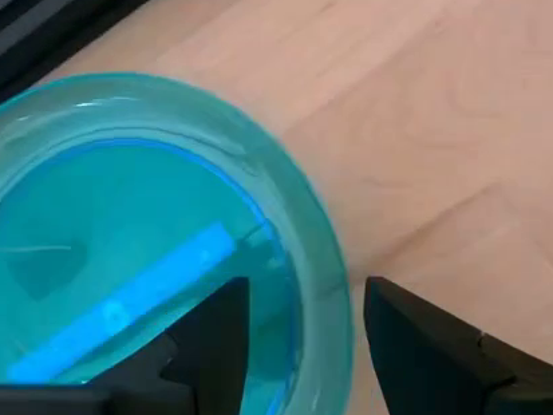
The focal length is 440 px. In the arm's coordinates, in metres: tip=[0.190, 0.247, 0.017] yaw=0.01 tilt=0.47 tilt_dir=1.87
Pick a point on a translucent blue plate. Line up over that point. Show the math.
Translucent blue plate: pixel (113, 197)
Going straight down, the gripper lands at: (312, 297)
Offset right in the image ≈ -0.072 m
Offset up in the image ≈ 0.035 m
Image right, in the arm's axes = (cos(yaw), sin(yaw)) = (cos(0.01), sin(0.01)) = (1.000, 0.010)
Image up, in the arm's axes = (-sin(yaw), cos(yaw)) = (-0.010, 1.000)
Move = offset right · image right + offset up · image up = -0.072 · (1.000, 0.010) + 0.035 · (-0.010, 1.000) = (-0.072, 0.034) m
Target = tip + move = (0.190, 0.247) + (-0.072, 0.034) = (0.118, 0.281) m
Length of the move = √((-0.072)² + 0.034²) = 0.080 m
Lined up before moving (within 0.02 m)? 0.080 ≥ 0.02, so no
